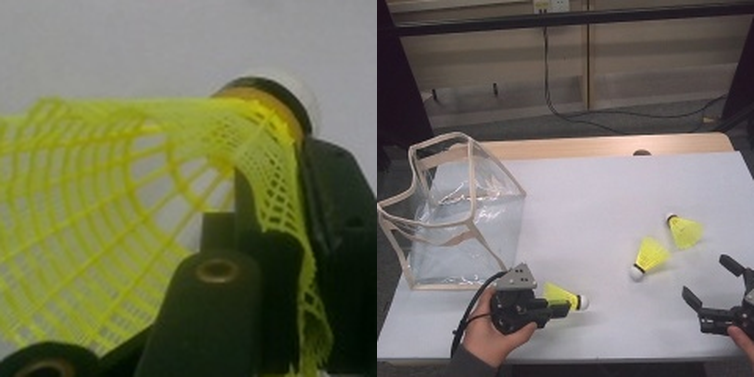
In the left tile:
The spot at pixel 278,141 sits 111 millimeters from the camera.
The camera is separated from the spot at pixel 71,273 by 139 millimeters.
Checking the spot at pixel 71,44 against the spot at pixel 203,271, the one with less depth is the spot at pixel 203,271.
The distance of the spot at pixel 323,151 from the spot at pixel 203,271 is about 47 millimeters.
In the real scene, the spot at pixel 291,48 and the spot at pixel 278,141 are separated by 119 millimeters, point to point.
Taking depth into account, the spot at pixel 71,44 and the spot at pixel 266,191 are 122 millimeters apart.
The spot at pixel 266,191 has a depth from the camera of 95 millimeters.
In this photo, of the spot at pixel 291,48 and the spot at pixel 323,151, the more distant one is the spot at pixel 291,48.
